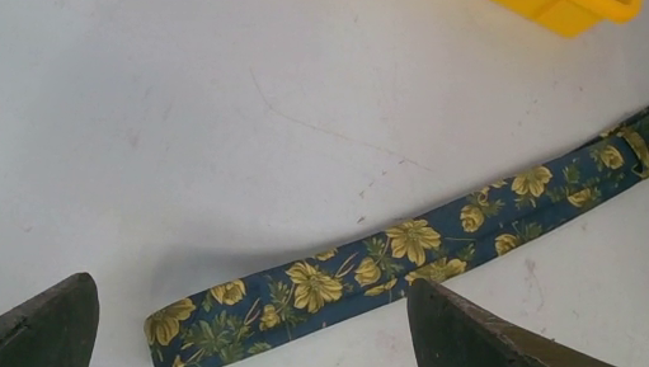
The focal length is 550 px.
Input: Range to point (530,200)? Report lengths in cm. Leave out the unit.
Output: 46.8
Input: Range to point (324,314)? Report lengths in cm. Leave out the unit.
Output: 36.7
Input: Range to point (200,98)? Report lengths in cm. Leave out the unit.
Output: 39.7
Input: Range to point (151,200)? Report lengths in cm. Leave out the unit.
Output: 36.1
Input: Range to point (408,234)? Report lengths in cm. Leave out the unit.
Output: 41.4
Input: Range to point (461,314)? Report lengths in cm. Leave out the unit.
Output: 11.4
